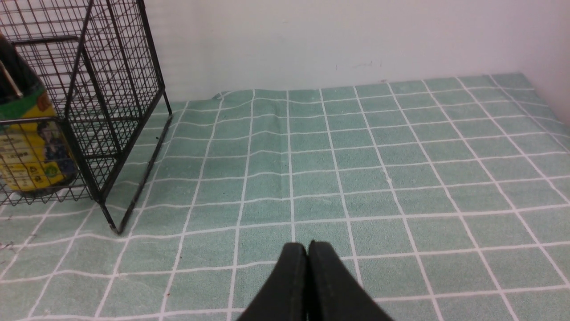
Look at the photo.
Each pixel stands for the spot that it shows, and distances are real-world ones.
<question>how far is it the spot at pixel (152, 83) to the spot at pixel (347, 14)</question>
<answer>roughly 263 mm</answer>
<question>which is nearer, the spot at pixel (478, 298) or the spot at pixel (160, 222)</question>
<answer>the spot at pixel (478, 298)</answer>
<question>how far away is the spot at pixel (111, 290) from the camera in this shot</question>
<answer>roughly 317 mm</answer>
<question>How far from the camera would you say the sauce bottle @ (26, 146) is?</question>
<answer>roughly 328 mm</answer>
<question>What's the range from the camera to the spot at pixel (269, 308)?</question>
<answer>roughly 79 mm</answer>
<question>The spot at pixel (347, 14) closer than 1000 mm to the lens? Write 1 for yes and 0 for no.</question>
<answer>1</answer>
